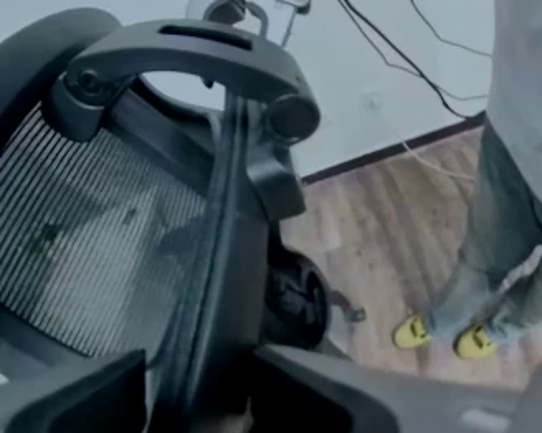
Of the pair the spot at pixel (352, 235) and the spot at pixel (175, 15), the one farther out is the spot at pixel (352, 235).
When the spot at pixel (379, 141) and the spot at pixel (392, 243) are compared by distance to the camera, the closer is the spot at pixel (392, 243).
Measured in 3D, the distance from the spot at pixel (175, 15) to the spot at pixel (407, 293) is 1.309 m.
